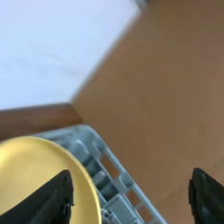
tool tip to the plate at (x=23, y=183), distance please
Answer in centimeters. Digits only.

23.9

